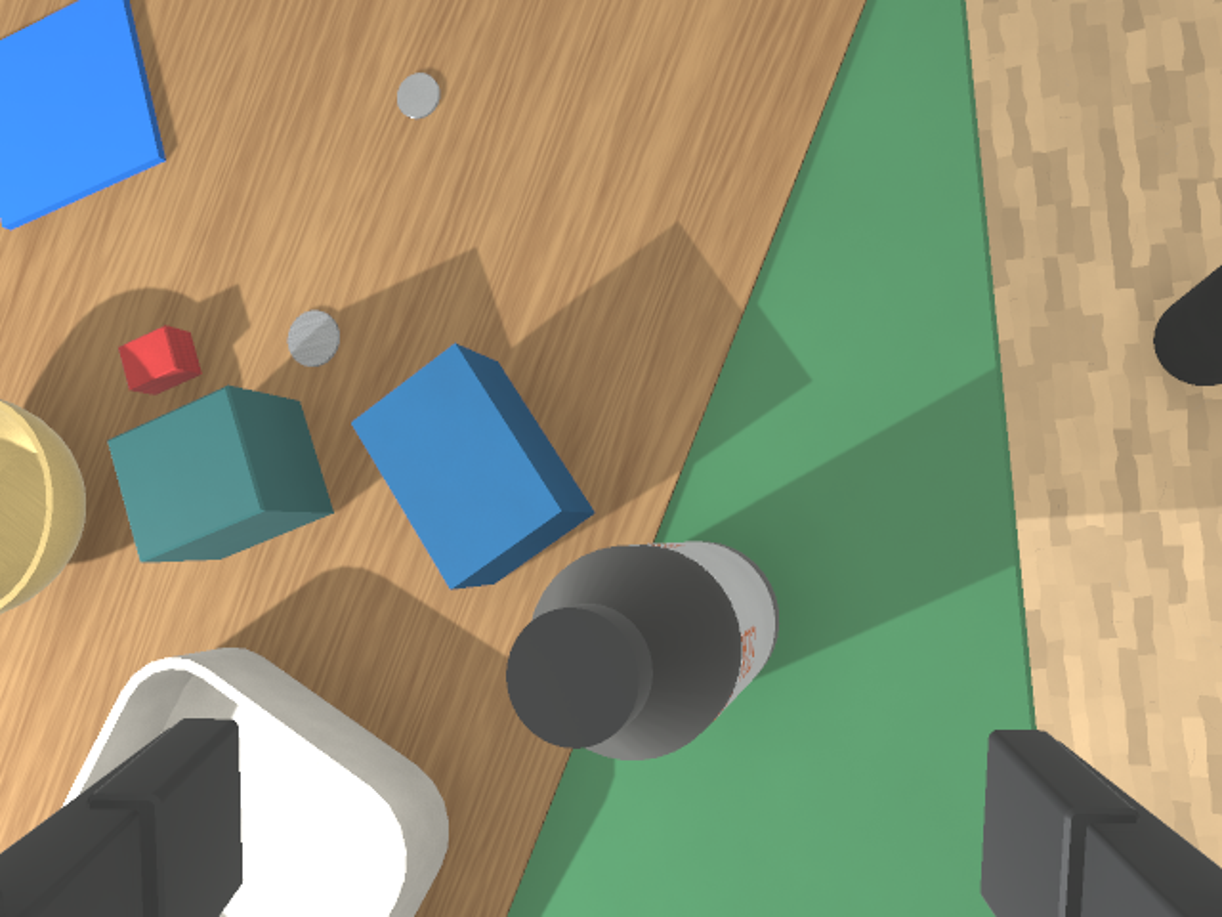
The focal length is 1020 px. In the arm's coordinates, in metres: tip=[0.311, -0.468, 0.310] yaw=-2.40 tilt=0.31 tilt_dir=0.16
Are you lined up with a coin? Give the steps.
Coin: at (314, 339)
Going straight down, the gripper lands at: (791, 630)
Gap right in the picture ≈ -0.196 m
Gap up in the picture ≈ 0.112 m
Picture right, in the arm's axes = (cos(yaw), sin(yaw)) = (cos(-2.40), sin(-2.40)) = (-0.737, -0.675)
Picture up, in the arm's axes = (-sin(yaw), cos(yaw)) = (0.675, -0.737)
Move = gap right × picture right + gap up × picture up = -0.196 × (-0.737, -0.675) + 0.112 × (0.675, -0.737) = (0.220, 0.050) m
Target = tip + move = (0.311, -0.468) + (0.220, 0.050) = (0.531, -0.418) m
Distance to move = √(0.220² + 0.050²) = 0.226 m
Lined up (within 0.02 m)? 0.226 ≥ 0.02, so no
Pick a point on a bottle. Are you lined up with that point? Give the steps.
Bottle: at (642, 646)
Going straight down, the gripper lands at: (791, 630)
Gap right in the picture ≈ -0.018 m
Gap up in the picture ≈ 0.010 m
Picture right, in the arm's axes = (cos(yaw), sin(yaw)) = (cos(-2.40), sin(-2.40)) = (-0.737, -0.675)
Picture up, in the arm's axes = (-sin(yaw), cos(yaw)) = (0.675, -0.737)
Move = gap right × picture right + gap up × picture up = -0.018 × (-0.737, -0.675) + 0.010 × (0.675, -0.737) = (0.020, 0.005) m
Target = tip + move = (0.311, -0.468) + (0.020, 0.005) = (0.331, -0.463) m
Distance to move = √(0.020² + 0.005²) = 0.021 m
Lined up (within 0.02 m)? 0.021 ≥ 0.02, so no
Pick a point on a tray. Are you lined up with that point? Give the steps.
Tray: at (287, 793)
Going straight down, the gripper lands at: (791, 630)
Gap right in the picture ≈ -0.200 m
Gap up in the picture ≈ -0.073 m
Picture right, in the arm's axes = (cos(yaw), sin(yaw)) = (cos(-2.40), sin(-2.40)) = (-0.737, -0.675)
Picture up, in the arm's axes = (-sin(yaw), cos(yaw)) = (0.675, -0.737)
Move = gap right × picture right + gap up × picture up = -0.200 × (-0.737, -0.675) + (-0.073) × (0.675, -0.737) = (0.098, 0.189) m
Target = tip + move = (0.311, -0.468) + (0.098, 0.189) = (0.409, -0.279) m
Distance to move = √(0.098² + 0.189²) = 0.213 m
Lined up (within 0.02 m)? 0.213 ≥ 0.02, so no
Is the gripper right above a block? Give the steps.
Block: at (470, 469)
Going straight down, the gripper lands at: (791, 630)
Gap right in the picture ≈ -0.108 m
Gap up in the picture ≈ 0.055 m
Picture right, in the arm's axes = (cos(yaw), sin(yaw)) = (cos(-2.40), sin(-2.40)) = (-0.737, -0.675)
Picture up, in the arm's axes = (-sin(yaw), cos(yaw)) = (0.675, -0.737)
Move = gap right × picture right + gap up × picture up = -0.108 × (-0.737, -0.675) + 0.055 × (0.675, -0.737) = (0.117, 0.032) m
Target = tip + move = (0.311, -0.468) + (0.117, 0.032) = (0.428, -0.436) m
Distance to move = √(0.117² + 0.032²) = 0.121 m
Lined up (within 0.02 m)? 0.121 ≥ 0.02, so no
